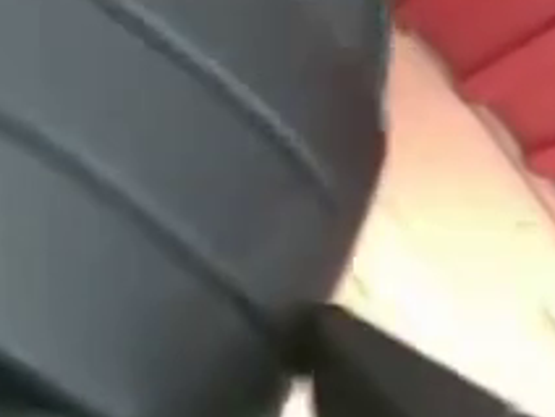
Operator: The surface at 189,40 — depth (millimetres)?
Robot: Close to 93 mm.
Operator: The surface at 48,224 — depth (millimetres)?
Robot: Close to 81 mm.
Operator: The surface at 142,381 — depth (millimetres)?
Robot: Close to 84 mm.
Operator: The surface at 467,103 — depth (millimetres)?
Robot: Close to 285 mm.
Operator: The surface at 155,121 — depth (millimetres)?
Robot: Close to 89 mm.
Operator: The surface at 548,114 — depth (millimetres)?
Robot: Close to 285 mm.
